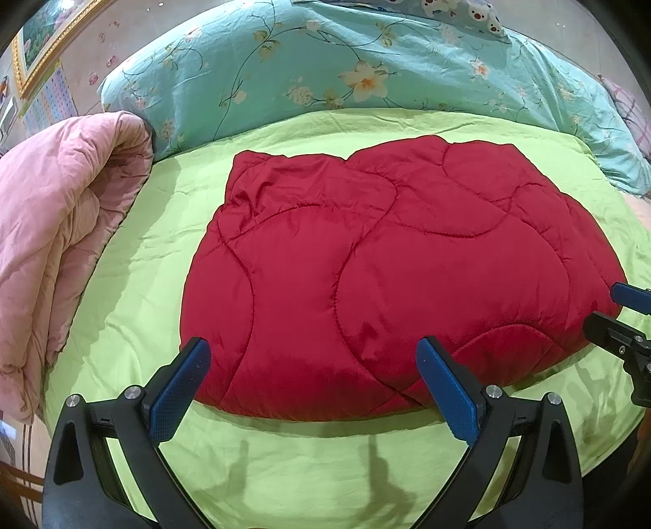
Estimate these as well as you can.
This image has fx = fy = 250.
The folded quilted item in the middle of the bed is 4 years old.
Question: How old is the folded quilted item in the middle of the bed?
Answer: It is 4 years old.

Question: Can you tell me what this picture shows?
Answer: A folded red quilted item lies on a light green sheet on a bed, with a floral teal quilt behind it, a pink puffy bundle to the left, and black gripper jaws with blue pads in the foreground.

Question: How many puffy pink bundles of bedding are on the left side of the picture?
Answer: There is one puffy pink bundle on the left side.

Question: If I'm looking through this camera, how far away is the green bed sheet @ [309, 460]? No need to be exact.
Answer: 17 cm

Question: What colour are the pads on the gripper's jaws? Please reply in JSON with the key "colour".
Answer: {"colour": "blue"}

